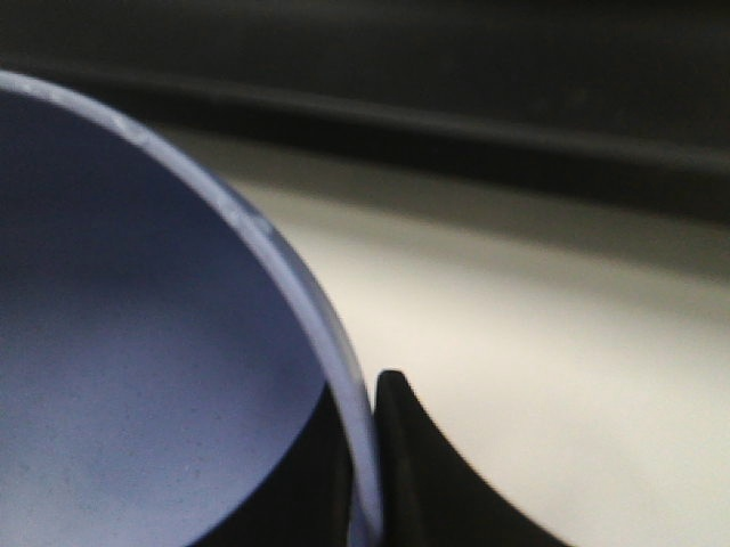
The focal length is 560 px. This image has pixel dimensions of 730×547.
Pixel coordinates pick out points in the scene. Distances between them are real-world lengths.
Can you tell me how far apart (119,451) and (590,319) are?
246 mm

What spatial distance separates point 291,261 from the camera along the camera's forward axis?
0.107 meters

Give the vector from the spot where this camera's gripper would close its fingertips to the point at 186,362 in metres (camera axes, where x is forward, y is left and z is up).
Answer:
(0.037, 0.051, 0.004)

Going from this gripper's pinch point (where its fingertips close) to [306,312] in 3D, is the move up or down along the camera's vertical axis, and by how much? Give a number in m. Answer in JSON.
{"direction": "up", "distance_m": 0.022}

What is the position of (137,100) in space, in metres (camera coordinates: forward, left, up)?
(0.331, 0.137, 0.095)

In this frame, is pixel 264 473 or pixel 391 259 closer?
pixel 264 473

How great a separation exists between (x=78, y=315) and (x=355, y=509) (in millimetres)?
106

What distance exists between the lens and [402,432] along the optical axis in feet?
0.288

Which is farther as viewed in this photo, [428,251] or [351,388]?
[428,251]

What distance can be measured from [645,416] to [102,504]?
26.9cm

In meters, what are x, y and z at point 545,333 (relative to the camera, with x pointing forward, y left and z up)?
(0.319, -0.100, -0.041)

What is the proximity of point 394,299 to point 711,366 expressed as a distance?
0.570ft

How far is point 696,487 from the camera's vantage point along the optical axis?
0.300 metres

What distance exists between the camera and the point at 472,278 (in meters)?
0.329

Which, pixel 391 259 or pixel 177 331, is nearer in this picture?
pixel 177 331

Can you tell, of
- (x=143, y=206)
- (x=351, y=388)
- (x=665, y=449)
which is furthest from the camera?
(x=665, y=449)

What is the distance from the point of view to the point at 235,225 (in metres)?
0.105

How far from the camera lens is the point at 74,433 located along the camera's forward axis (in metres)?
0.158

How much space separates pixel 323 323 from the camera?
0.330 feet

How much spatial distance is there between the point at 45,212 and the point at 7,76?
0.043 m

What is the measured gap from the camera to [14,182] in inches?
5.28

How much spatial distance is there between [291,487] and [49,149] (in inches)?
3.78

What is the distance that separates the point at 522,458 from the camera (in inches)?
12.94

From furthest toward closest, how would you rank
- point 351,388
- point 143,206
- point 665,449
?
1. point 665,449
2. point 143,206
3. point 351,388

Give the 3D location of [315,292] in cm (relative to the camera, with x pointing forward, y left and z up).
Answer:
(10.5, 1.0, -0.6)

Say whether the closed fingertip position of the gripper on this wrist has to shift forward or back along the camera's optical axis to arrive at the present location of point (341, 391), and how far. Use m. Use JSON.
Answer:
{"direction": "back", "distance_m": 0.021}

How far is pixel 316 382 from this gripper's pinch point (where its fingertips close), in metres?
0.028
